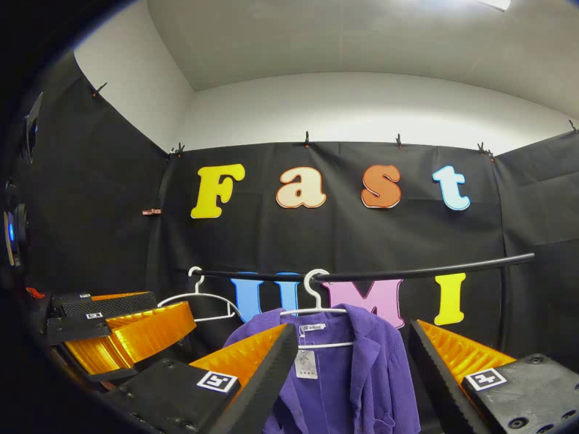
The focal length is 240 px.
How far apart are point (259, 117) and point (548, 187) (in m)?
2.095

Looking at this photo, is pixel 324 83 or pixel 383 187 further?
pixel 324 83

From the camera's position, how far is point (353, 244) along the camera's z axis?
0.926 metres

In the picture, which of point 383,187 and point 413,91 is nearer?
point 383,187

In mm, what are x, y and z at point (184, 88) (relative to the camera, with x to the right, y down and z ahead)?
(-1173, -1415, 1852)

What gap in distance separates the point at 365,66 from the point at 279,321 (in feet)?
7.761

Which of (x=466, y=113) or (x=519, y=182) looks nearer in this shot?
(x=519, y=182)

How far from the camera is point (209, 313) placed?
948 mm

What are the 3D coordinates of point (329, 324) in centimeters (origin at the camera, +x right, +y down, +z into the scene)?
(7.5, 26.6, 45.5)

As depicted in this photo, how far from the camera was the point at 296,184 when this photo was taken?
1066mm

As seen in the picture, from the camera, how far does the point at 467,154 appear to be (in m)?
1.000

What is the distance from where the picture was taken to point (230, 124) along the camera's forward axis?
1.784m

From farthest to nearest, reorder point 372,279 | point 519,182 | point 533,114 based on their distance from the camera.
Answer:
point 533,114 > point 519,182 > point 372,279

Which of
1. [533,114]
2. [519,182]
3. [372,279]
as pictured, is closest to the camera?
[372,279]

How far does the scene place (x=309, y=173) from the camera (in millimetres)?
1078

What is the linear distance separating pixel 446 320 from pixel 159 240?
1398 millimetres

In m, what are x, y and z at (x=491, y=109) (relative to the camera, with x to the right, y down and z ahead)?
(1.736, -1.162, 1.303)

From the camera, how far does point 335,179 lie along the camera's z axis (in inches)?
41.24

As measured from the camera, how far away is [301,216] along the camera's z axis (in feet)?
3.307

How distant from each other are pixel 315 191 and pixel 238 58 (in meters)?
1.935

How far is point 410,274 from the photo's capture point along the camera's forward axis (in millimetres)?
351

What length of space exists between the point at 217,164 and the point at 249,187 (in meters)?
0.267

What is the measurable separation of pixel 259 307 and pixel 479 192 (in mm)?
1245
